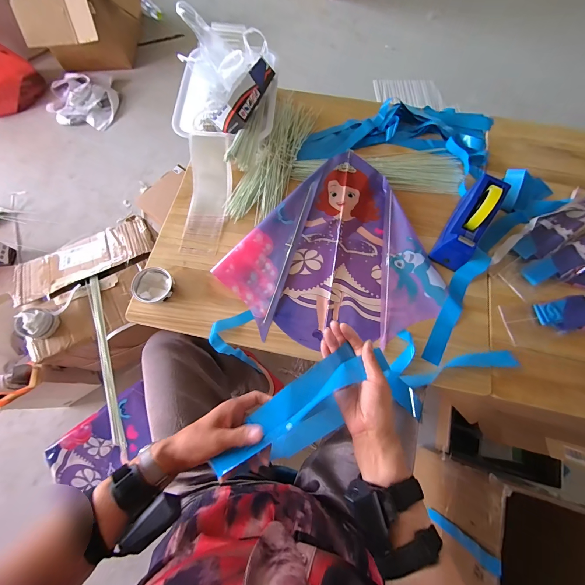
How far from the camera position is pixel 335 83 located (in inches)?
86.93

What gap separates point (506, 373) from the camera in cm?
58.9

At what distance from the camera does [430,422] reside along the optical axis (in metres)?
1.064

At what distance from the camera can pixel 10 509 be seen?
3.801 feet

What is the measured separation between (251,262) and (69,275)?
622mm

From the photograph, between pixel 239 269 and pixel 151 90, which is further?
pixel 151 90

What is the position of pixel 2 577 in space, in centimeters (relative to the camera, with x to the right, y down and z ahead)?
(-118.0, 116.0, 115.0)

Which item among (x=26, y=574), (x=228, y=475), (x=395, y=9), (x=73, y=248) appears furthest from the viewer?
(x=395, y=9)

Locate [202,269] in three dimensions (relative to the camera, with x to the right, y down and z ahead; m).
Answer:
(-0.207, -0.052, 0.651)

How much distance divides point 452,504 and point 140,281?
0.929m

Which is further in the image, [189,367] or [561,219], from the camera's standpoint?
[561,219]

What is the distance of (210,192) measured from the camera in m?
0.722

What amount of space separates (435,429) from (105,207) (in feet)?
5.764

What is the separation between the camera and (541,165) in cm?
84.4

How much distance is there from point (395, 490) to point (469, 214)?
557 millimetres

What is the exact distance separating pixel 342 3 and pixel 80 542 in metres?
3.446

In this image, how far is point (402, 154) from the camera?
0.778 metres

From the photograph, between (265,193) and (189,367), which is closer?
(189,367)

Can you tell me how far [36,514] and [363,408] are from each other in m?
1.627

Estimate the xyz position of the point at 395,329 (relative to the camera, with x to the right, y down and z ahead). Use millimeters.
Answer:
(222, 81, 611)

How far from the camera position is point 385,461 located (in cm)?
36.4

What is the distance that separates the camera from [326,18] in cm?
202.0

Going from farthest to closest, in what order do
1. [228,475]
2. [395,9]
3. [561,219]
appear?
[395,9] > [561,219] > [228,475]
